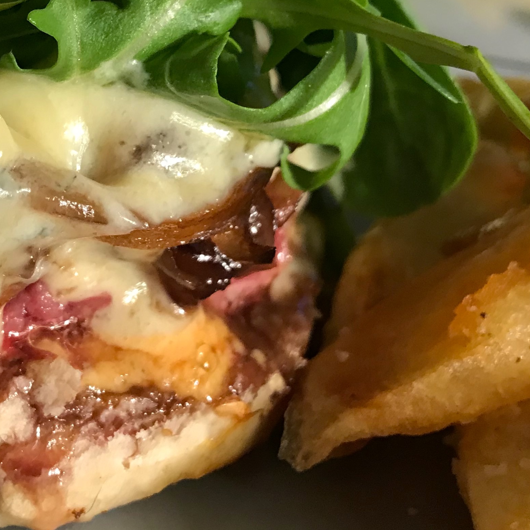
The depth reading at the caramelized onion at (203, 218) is 174 mm.
